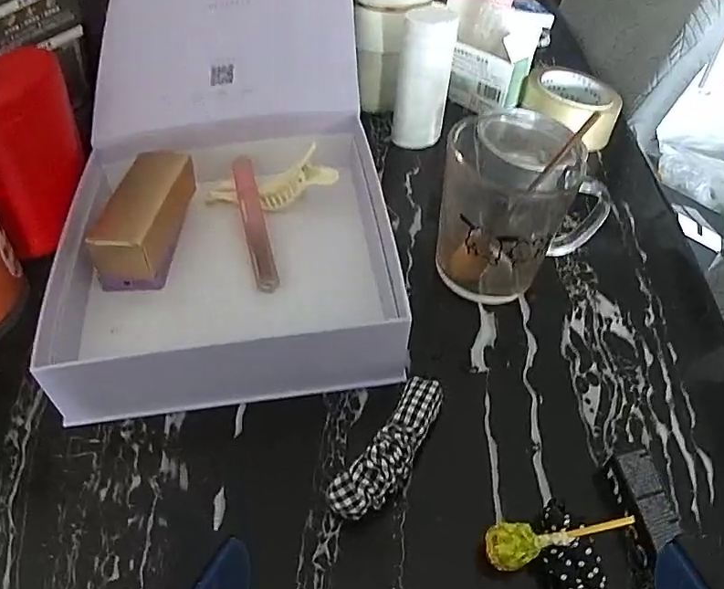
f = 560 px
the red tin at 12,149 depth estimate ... 340 millimeters
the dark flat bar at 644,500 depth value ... 272 millimeters
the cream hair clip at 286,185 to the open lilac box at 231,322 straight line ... 118 millimeters
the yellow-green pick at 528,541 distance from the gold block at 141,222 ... 308 millimeters
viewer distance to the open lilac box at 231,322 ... 370 millimeters
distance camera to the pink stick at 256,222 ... 408 millimeters
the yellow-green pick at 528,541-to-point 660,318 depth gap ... 139 millimeters
